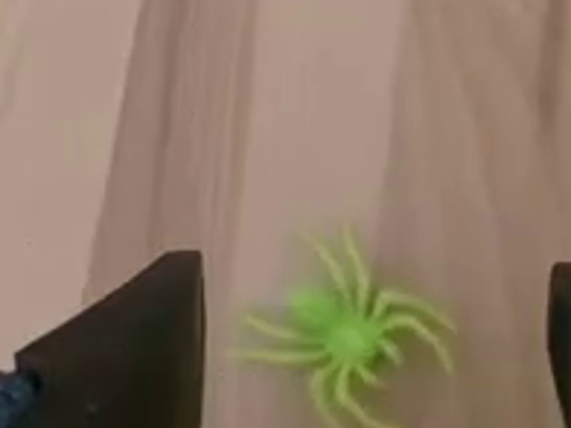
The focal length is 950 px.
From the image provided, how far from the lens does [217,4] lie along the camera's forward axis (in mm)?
155

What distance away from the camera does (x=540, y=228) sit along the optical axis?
5.36 inches

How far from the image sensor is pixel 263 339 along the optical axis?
140 mm

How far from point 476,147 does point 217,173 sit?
0.040 meters

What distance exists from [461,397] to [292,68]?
5.6 cm

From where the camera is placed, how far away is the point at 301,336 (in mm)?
139

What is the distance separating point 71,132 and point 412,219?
0.187ft

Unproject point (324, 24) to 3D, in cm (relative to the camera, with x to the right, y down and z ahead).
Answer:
(0.6, -3.1, 15.0)

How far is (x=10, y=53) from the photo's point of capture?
160mm

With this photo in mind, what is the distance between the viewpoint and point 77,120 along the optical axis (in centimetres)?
15.4

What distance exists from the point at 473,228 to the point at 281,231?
0.093 feet

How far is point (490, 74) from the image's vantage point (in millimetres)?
143

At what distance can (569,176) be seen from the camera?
0.137 m

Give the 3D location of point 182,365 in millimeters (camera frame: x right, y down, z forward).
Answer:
(-10, 14, 92)

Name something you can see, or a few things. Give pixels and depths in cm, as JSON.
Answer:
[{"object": "lime-green spider trinket", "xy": [345, 333], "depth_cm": 13.8}]
